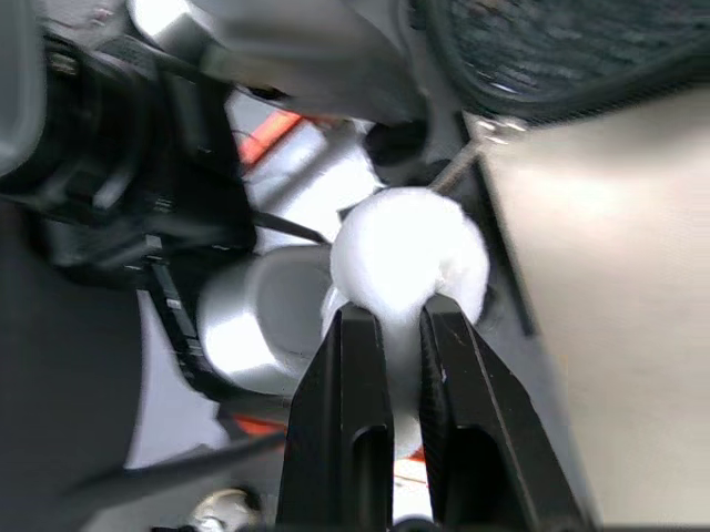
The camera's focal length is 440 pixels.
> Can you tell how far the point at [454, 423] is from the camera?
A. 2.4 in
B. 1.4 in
A
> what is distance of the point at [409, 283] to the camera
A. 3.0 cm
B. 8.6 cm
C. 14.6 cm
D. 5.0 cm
B
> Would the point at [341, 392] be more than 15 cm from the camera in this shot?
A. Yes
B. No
B
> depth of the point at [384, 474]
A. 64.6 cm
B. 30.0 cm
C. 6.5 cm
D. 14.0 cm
C
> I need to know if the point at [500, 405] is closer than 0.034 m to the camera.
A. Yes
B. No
B
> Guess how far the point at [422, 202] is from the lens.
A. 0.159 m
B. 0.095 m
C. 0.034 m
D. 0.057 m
B
